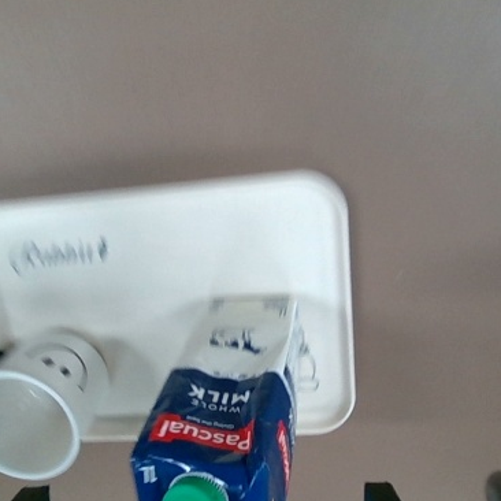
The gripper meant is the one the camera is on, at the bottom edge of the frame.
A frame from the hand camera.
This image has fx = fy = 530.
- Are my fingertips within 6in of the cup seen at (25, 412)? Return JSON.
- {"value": false}
